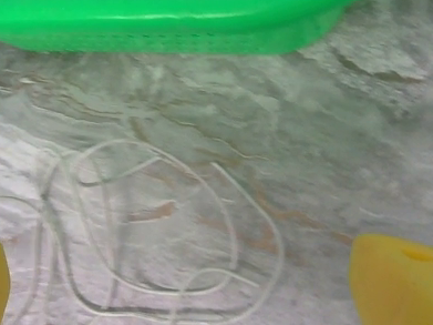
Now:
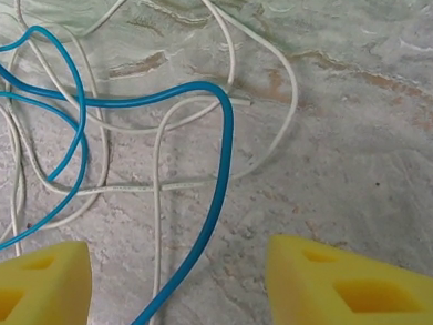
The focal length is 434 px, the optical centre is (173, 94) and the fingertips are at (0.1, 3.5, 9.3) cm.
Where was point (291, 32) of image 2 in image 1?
[277, 193]
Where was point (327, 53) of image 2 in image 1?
[305, 213]
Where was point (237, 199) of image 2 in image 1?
out of view
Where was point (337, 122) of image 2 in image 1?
[315, 272]
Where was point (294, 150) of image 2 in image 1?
[283, 294]
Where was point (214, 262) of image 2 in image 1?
out of view
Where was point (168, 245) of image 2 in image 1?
out of view
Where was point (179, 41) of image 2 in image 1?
[187, 194]
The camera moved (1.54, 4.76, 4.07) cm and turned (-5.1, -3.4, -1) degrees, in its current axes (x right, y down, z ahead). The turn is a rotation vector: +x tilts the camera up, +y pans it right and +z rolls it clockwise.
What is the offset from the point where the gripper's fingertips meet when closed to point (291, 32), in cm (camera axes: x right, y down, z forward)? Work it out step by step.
Match in image 1: (277, 193)
Lens distortion: small
Without the rotation = (277, 193) rotated by (5.1, 3.4, 1) degrees = (301, 156)
Shift in y = 156 - 32 = 124 px
Pixels from centre = 156 - 94 = 62 px
Depth = (focal length * move down - pixels from centre * move ahead) / shift = (434 * 4.76 - 62 * 4.07) / 124 = (2065.84 - 252.34) / 124 = 1813.5 / 124 = 14.6 cm
Right of the camera = (x - centre x) * depth / focal length = (291 - 173) * 14.6 / 434 = 4.0 cm
Down from the camera = (y - centre y) * depth / focal length = (32 - 94) * 14.6 / 434 = -2.1 cm
From the fingertips = (right, down, depth) - fingertips = (4.0, -2.1, 14.6) - (0.1, 3.5, 9.3) = (3.9, -5.6, 5.3) cm
Would closing now pinch that exact spot? no
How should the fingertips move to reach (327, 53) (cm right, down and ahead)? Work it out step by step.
Match in image 1: (305, 213)
Lens distortion: small
Without the rotation = (305, 213) rotated by (5.1, 3.4, 1) degrees = (329, 177)
Shift in y = 177 - 53 = 124 px
Pixels from centre = 177 - 94 = 83 px
Depth = (focal length * move down - pixels from centre * move ahead) / shift = (434 * 4.76 - 83 * 4.07) / 124 = (2065.84 - 337.81) / 124 = 1728.03 / 124 = 13.9 cm
Right of the camera = (x - centre x) * depth / focal length = (327 - 173) * 13.9 / 434 = 4.9 cm
Down from the camera = (y - centre y) * depth / focal length = (53 - 94) * 13.9 / 434 = -1.3 cm
From the fingertips = (right, down, depth) - fingertips = (4.9, -1.3, 13.9) - (0.1, 3.5, 9.3) = (4.8, -4.8, 4.6) cm
Would closing now pinch that exact spot? no
